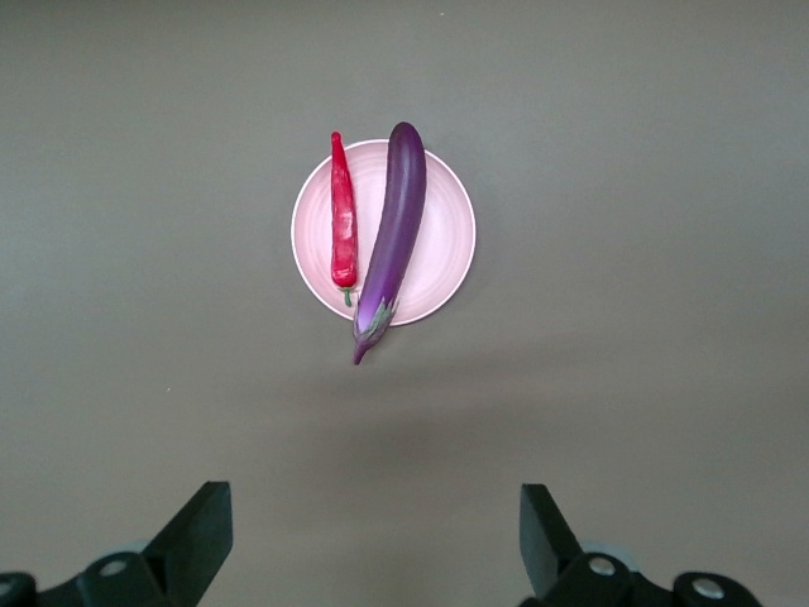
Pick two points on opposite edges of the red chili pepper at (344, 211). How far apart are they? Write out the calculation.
Real span ≈ 14.8 cm
Endpoints: (344, 151), (344, 292)
Apparent span = 292 − 151 = 141 px
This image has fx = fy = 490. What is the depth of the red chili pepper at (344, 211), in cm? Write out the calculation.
Distance from the camera = focal length × real span ÷ apparent span = 490 × 14.8 ÷ 141 = 51.4 cm
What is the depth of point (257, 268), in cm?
55.4
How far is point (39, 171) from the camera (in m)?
0.548
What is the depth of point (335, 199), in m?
0.515
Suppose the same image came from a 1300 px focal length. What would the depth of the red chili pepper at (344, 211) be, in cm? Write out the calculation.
Distance from the camera = focal length × real span ÷ apparent span = 1300 × 14.8 ÷ 141 = 136.5 cm
